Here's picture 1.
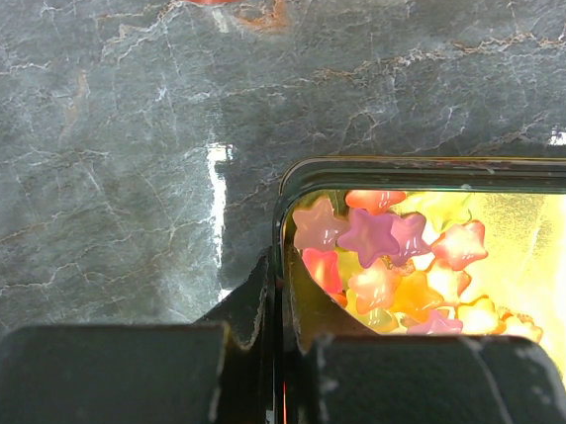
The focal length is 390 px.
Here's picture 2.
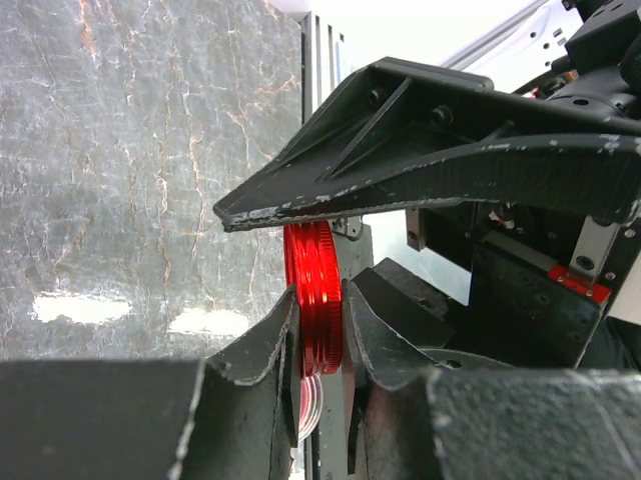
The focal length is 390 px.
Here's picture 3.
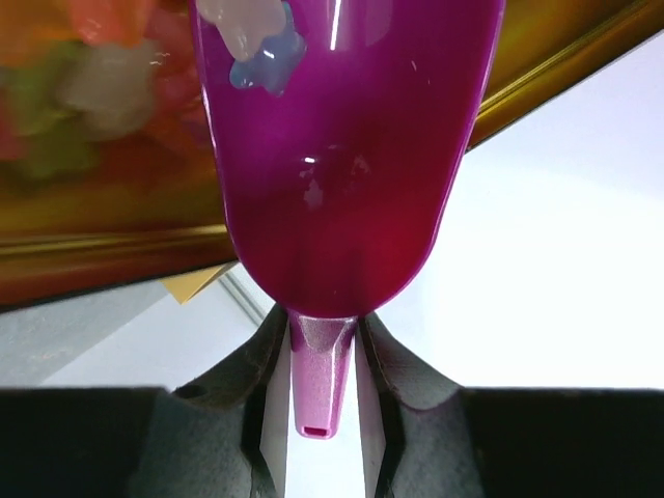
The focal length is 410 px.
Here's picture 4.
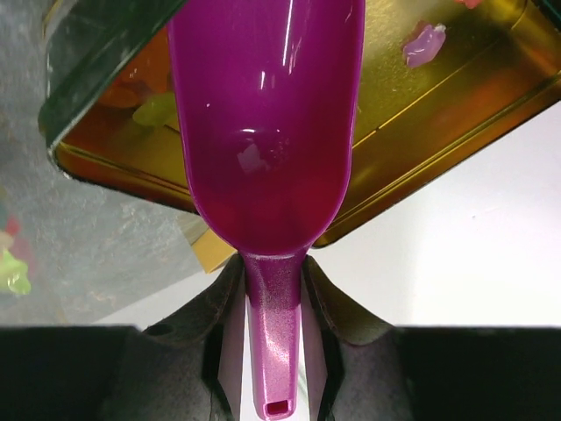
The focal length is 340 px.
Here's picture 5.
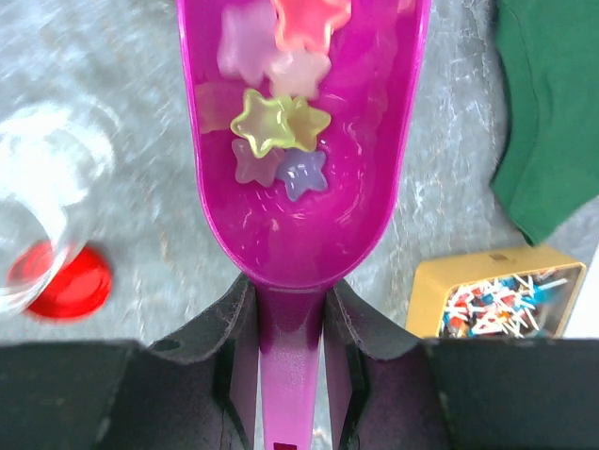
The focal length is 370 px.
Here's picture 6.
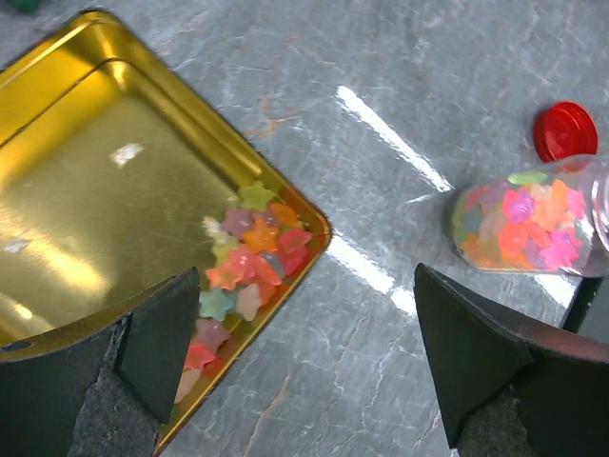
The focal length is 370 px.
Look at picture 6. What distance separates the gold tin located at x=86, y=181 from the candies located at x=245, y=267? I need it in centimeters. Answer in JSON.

{"answer_cm": 10.6}

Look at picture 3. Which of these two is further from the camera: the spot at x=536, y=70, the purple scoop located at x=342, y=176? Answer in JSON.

{"answer": "spot at x=536, y=70"}

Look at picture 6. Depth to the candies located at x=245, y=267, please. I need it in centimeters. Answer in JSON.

{"answer_cm": 23.2}

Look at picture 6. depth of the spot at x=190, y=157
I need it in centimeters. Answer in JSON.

{"answer_cm": 23.6}

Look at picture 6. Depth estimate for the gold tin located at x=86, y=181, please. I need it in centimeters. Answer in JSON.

{"answer_cm": 21.7}

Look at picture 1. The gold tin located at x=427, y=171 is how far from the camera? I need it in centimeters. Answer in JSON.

{"answer_cm": 13.6}

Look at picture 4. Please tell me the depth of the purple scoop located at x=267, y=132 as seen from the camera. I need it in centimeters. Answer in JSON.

{"answer_cm": 11.1}

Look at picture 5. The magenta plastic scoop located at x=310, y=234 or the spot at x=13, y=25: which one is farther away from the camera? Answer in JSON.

{"answer": "spot at x=13, y=25"}

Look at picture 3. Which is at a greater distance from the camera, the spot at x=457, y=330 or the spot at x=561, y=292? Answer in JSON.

{"answer": "spot at x=457, y=330"}

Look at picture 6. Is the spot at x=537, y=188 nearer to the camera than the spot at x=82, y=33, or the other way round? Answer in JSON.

{"answer": "spot at x=82, y=33"}

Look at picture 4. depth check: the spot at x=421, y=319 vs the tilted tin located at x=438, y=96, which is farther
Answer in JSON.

{"answer": "spot at x=421, y=319"}

